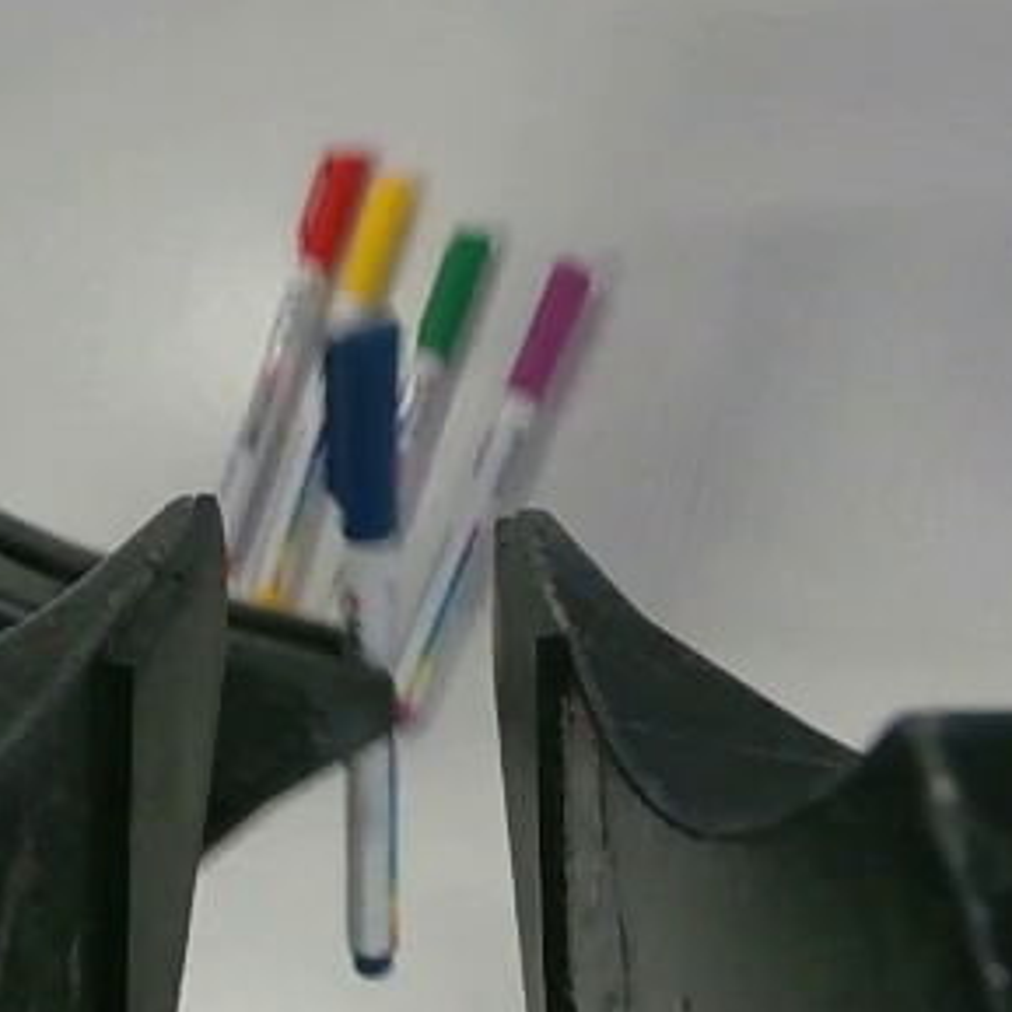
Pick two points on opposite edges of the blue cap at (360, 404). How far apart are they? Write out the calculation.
Real span ≈ 3.9 cm
Edges: (360, 327), (360, 541)
Span in pixels = 541 - 327 = 214 px
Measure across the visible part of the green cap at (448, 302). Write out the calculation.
Real span ≈ 4.0 cm
Edges: (430, 352), (478, 228)
Span in pixels = sqrt((478 - 430)^2 + (352 - 228)^2) = 133 px
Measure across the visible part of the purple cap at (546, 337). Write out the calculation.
Real span ≈ 4.0 cm
Edges: (523, 392), (578, 263)
Span in pixels = sqrt((578 - 523)^2 + (392 - 263)^2) = 140 px
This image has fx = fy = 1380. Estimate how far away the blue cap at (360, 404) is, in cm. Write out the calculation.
Depth = focal length * real span / span in pixels = 1380 * 3.9 / 214 = 25.1 cm
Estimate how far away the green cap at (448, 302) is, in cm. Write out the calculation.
Depth = focal length * real span / span in pixels = 1380 * 4.0 / 133 = 41.5 cm
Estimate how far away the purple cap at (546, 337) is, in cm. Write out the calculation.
Depth = focal length * real span / span in pixels = 1380 * 4.0 / 140 = 39.4 cm
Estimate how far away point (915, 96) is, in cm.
38.6
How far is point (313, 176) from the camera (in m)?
0.454
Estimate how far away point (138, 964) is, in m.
0.104
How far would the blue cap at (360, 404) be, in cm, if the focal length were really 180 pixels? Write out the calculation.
Depth = focal length * real span / span in pixels = 180 * 3.9 / 214 = 3.3 cm
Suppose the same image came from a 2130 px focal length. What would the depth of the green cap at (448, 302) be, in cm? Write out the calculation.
Depth = focal length * real span / span in pixels = 2130 * 4.0 / 133 = 64.1 cm
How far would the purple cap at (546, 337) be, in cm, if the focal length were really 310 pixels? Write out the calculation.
Depth = focal length * real span / span in pixels = 310 * 4.0 / 140 = 8.9 cm
